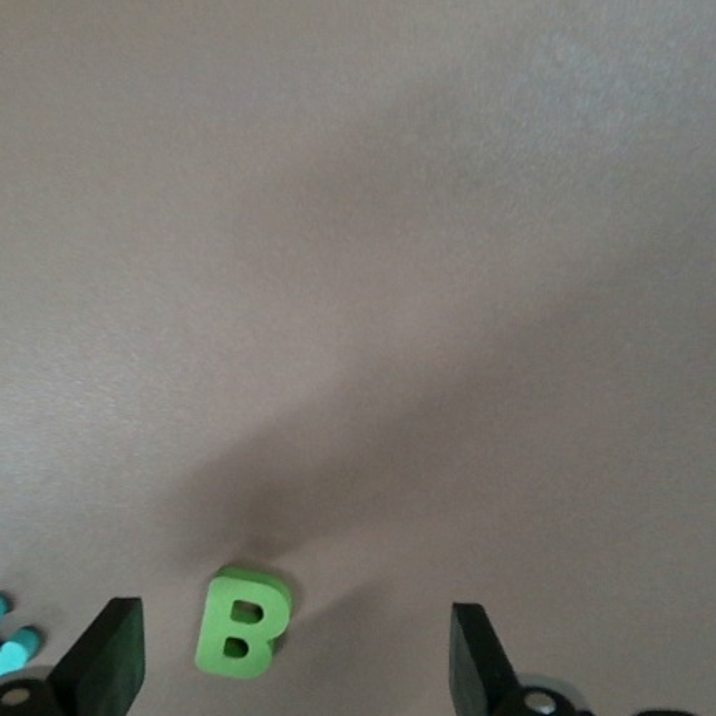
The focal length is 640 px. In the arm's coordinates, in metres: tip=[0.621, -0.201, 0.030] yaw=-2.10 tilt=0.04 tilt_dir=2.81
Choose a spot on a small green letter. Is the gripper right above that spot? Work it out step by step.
Small green letter: at (249, 604)
Where the gripper would land: (302, 589)
Error right in the image ~ -0.016 m
Error up in the image ~ -0.005 m
Image right, in the arm's axes = (cos(yaw), sin(yaw)) = (cos(-2.10), sin(-2.10)) = (-0.505, -0.863)
Image up, in the arm's axes = (-sin(yaw), cos(yaw)) = (0.863, -0.505)
Move = error right * image right + error up * image up = -0.016 * (-0.505, -0.863) + (-0.005) * (0.863, -0.505) = (0.004, 0.016) m
New position = tip + move = (0.621, -0.201) + (0.004, 0.016) = (0.625, -0.185) m
Distance to move = sqrt(0.004**2 + 0.016**2) = 0.016 m
Lined up (within 0.02 m)? 0.016 < 0.02, so yes
